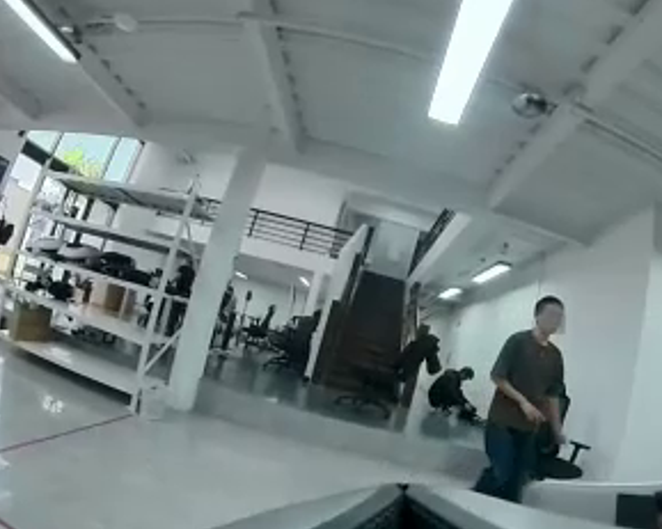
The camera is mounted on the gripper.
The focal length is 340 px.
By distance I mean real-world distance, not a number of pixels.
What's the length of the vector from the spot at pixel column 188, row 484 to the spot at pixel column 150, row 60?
11.0 ft.
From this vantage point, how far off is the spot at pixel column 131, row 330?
9.9 ft.
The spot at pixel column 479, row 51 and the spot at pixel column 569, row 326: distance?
9.6 ft.
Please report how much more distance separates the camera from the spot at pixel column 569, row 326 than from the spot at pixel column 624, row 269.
2.0 ft.
